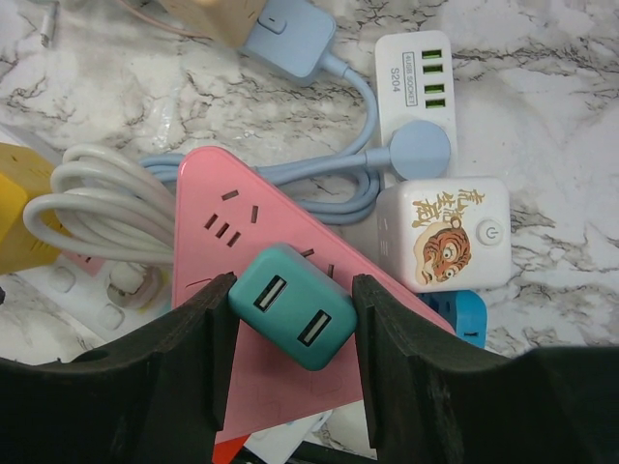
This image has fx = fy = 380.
Query: If a loop walks image rows from top to bottom, which of the yellow adapter cube located at (24, 171) or the white power strip located at (413, 60) does it hit first?
Result: the white power strip
Query: Taking error as where the robot ended minus where it should be, in image x increasing rightward: if it should be at the yellow adapter cube located at (24, 171) but ended at the white power strip located at (413, 60), is the error positive or negative?
Result: positive
Query: In a swap of the yellow adapter cube located at (24, 171) and the white power strip located at (413, 60), is the yellow adapter cube located at (24, 171)'s trip across the image toward the left or right?
Result: right
